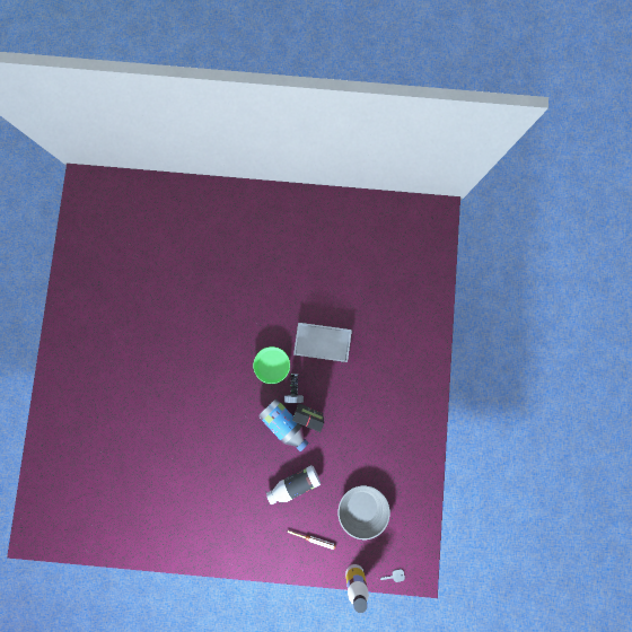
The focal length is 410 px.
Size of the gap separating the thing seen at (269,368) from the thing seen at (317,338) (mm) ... 15 millimeters
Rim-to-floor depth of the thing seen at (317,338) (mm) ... 27 millimeters
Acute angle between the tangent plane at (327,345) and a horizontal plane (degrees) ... 0 deg
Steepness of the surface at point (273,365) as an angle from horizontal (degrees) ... 0 deg
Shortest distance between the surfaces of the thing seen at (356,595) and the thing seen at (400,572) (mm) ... 39 millimeters
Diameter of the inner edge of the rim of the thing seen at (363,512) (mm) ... 119 millimeters
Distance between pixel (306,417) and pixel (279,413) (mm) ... 117 millimeters
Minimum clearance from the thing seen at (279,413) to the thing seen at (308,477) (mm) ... 44 millimeters
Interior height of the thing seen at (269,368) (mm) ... 29 millimeters
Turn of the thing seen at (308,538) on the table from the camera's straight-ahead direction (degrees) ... 72 deg
